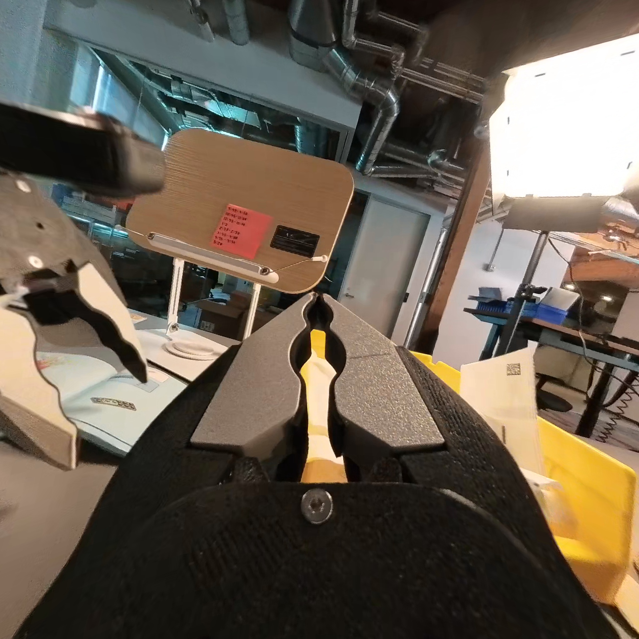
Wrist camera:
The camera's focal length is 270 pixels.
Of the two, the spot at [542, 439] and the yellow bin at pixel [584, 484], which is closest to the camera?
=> The yellow bin at pixel [584, 484]
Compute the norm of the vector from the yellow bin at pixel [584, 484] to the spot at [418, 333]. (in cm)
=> 282.2 cm
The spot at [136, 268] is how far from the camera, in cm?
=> 394.1 cm
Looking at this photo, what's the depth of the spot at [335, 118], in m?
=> 2.575 m
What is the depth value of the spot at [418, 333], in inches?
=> 112.9 in
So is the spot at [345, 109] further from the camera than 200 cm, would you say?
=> Yes
